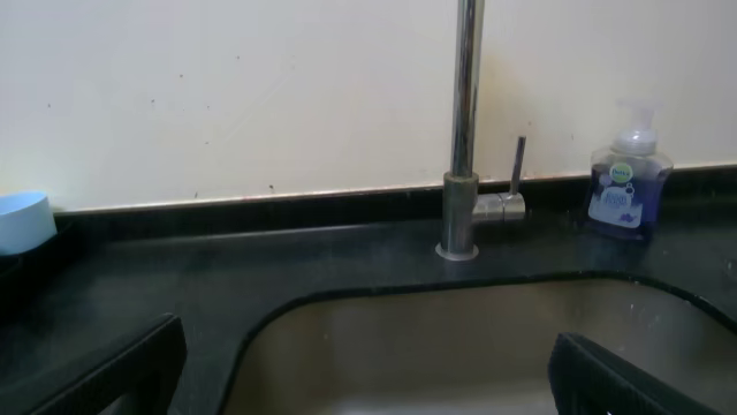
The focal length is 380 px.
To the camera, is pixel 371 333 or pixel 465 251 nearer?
pixel 371 333

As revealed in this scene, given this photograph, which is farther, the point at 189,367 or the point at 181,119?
the point at 181,119

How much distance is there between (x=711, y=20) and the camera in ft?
1.569

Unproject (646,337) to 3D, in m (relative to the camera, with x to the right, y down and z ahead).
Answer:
(0.265, 0.119, 0.353)

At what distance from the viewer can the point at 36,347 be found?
342 millimetres

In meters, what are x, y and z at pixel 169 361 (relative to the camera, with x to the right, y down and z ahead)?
(-0.048, 0.036, 0.091)

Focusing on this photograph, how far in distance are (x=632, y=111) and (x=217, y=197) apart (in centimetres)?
58.1

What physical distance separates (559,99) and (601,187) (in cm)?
12.8

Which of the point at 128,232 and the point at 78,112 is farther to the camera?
the point at 128,232

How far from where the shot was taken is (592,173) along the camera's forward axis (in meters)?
0.502

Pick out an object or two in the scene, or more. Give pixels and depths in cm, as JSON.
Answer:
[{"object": "blue soap bottle", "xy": [628, 173], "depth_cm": 46.0}, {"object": "chrome faucet", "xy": [463, 138], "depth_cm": 40.8}, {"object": "pale wall", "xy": [232, 92], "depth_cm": 45.4}]

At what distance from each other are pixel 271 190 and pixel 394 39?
0.809 feet

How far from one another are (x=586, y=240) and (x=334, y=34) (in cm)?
39.1

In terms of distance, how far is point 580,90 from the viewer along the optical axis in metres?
0.500

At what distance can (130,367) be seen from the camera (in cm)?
7.5

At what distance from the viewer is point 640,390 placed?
69mm

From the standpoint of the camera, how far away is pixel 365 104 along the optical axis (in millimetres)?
474

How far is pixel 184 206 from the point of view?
0.494m
